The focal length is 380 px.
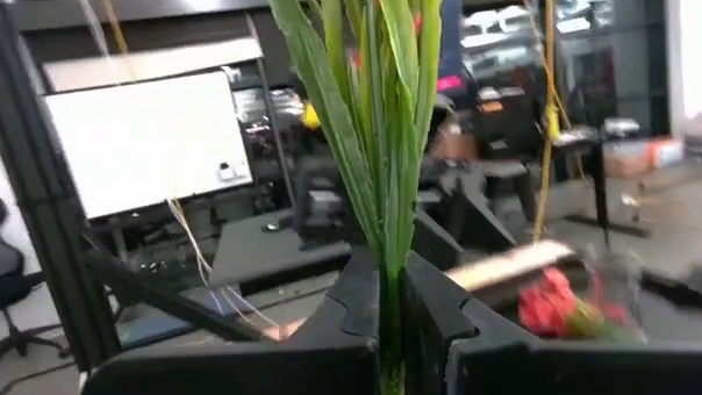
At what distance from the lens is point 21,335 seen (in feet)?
8.796

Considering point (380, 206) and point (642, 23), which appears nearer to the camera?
point (380, 206)

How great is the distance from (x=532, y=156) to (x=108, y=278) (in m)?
2.362

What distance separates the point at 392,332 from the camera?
0.092m

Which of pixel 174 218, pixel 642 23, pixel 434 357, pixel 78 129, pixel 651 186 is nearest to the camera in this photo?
pixel 434 357

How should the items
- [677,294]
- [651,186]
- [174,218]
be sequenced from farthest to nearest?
[651,186] > [174,218] > [677,294]

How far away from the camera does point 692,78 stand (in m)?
4.197

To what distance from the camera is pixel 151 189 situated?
9.094ft

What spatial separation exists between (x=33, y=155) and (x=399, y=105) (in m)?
0.430

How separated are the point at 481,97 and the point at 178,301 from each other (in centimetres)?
207.0

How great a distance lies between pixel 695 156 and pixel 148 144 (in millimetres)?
5713

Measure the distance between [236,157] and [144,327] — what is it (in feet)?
4.490

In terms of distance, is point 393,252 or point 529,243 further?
point 529,243

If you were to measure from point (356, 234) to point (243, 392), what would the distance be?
0.222m

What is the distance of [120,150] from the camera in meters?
2.674

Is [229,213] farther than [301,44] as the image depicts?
Yes

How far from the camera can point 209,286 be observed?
30.42 inches

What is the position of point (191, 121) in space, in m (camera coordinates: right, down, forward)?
(-1.168, -0.557, 2.782)

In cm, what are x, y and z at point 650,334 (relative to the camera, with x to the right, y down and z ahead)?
(37.0, 16.9, 44.9)

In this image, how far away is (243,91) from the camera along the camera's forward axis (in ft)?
10.535

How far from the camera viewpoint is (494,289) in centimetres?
61.7

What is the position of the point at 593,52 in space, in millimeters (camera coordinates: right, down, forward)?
(2775, -1657, 4210)

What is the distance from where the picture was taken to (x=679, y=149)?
4.221 meters
